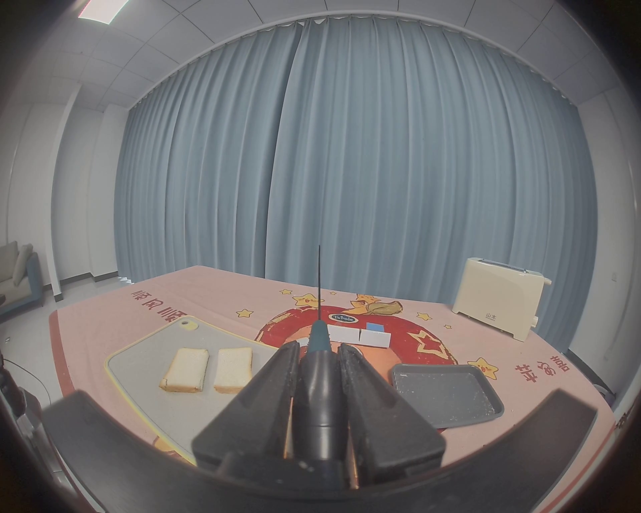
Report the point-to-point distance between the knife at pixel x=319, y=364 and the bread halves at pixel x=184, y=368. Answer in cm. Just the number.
22.1
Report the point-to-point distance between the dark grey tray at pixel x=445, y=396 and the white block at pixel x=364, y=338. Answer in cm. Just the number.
16.0
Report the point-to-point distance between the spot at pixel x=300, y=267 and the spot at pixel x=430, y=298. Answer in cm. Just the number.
82.8
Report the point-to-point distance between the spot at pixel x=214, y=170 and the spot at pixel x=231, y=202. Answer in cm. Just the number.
33.3
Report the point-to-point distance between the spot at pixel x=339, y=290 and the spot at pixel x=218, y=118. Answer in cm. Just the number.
162.6
